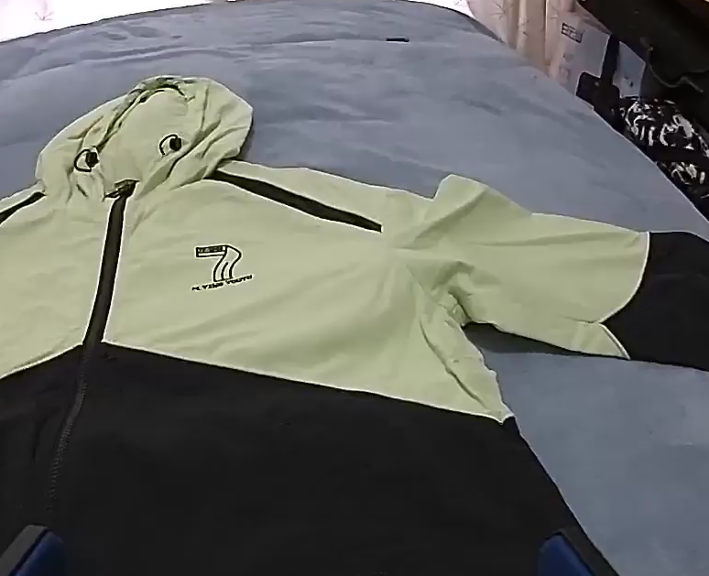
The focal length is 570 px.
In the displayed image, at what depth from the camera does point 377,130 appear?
0.684m

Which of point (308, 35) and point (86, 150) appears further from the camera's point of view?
point (308, 35)

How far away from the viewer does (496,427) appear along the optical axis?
0.327 meters

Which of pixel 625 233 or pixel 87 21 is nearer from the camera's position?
pixel 625 233

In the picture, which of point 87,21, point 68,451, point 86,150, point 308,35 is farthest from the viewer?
point 87,21

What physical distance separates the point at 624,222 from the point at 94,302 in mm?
529

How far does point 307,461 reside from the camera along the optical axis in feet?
0.981

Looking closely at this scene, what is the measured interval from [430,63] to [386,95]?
0.177 m

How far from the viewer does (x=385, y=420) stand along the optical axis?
0.326 metres

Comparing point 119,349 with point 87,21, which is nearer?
point 119,349

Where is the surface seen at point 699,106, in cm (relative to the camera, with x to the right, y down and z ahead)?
(65.8, -36.6, 88.4)

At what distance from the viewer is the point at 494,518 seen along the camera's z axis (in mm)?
266

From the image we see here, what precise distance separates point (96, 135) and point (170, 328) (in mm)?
365

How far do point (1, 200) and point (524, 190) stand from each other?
592 millimetres

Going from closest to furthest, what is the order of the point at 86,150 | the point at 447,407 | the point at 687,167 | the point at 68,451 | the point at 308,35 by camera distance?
1. the point at 68,451
2. the point at 447,407
3. the point at 86,150
4. the point at 687,167
5. the point at 308,35

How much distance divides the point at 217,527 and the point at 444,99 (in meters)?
0.678

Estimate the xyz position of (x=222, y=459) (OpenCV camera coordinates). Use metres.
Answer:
(-0.074, 0.095, 0.297)

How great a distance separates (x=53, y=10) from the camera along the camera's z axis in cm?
117.0

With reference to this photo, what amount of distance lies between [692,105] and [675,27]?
165 millimetres

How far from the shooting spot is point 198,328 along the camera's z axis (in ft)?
1.321

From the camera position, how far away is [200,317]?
41.5 cm

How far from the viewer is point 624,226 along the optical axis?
55.1 cm

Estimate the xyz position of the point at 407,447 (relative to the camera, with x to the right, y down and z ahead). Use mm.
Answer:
(31, 90, 309)
